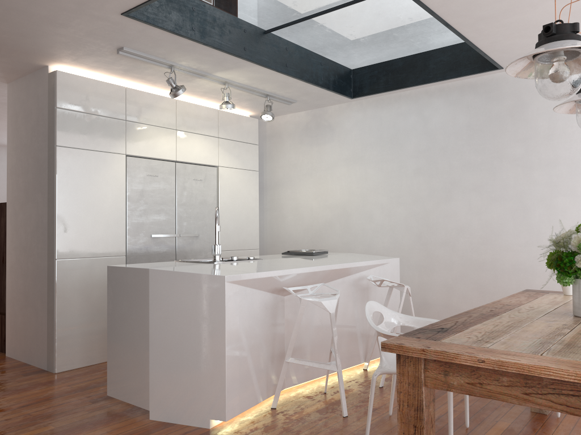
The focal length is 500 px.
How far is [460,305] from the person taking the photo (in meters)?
4.64

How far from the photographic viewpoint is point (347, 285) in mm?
3919

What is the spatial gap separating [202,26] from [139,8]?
25.7 inches

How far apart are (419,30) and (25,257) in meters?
3.90

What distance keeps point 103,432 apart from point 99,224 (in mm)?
1983

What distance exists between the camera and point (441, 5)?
3.11 m

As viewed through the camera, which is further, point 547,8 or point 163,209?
point 163,209

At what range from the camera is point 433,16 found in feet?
10.6

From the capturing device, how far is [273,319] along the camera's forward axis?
329 centimetres

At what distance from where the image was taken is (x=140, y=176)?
467 centimetres

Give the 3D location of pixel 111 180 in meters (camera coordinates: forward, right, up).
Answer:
(4.42, -1.57, 0.33)

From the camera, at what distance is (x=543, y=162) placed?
421cm

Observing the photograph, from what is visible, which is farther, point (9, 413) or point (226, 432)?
point (9, 413)

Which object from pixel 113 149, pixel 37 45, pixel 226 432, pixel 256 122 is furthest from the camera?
pixel 256 122

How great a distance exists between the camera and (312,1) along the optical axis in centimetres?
370

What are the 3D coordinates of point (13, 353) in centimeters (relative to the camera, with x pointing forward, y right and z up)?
(449, -248, -122)

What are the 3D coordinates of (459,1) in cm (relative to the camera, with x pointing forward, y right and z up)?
(306, 102, 131)

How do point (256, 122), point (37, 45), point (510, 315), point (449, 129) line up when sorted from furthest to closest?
point (256, 122), point (449, 129), point (37, 45), point (510, 315)

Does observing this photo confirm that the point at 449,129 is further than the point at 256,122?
No

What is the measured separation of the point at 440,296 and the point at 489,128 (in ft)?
5.28

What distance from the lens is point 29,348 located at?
429 centimetres

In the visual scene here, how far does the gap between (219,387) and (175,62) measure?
2.62 metres

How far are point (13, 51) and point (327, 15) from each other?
242 centimetres
